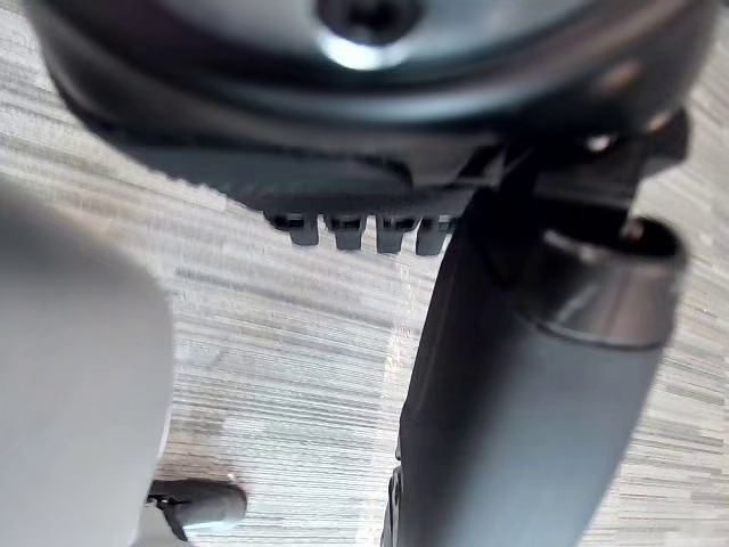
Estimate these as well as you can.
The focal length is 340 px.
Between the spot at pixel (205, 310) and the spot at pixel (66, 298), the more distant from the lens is the spot at pixel (205, 310).
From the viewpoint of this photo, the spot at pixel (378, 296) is 24.5 inches away.
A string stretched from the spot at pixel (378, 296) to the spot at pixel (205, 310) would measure 11.2 inches.
